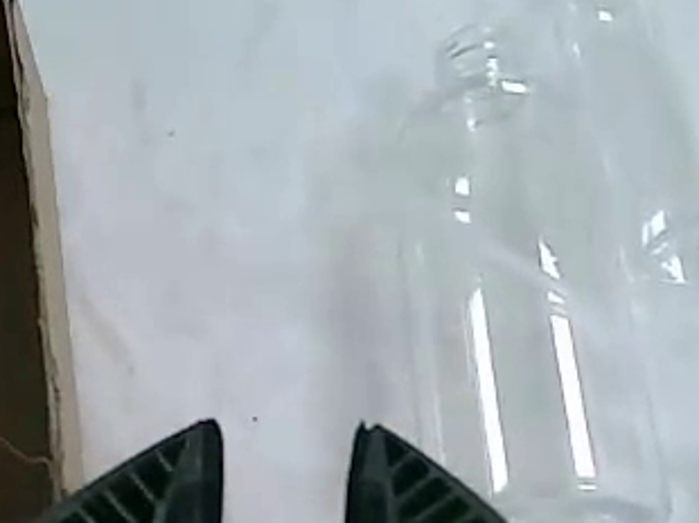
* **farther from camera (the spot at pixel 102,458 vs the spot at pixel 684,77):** The spot at pixel 684,77.
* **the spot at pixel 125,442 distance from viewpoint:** 21.7 cm.
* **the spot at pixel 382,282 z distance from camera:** 24.6 cm.
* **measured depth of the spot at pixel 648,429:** 22.8 cm.
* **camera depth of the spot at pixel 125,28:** 28.9 cm.
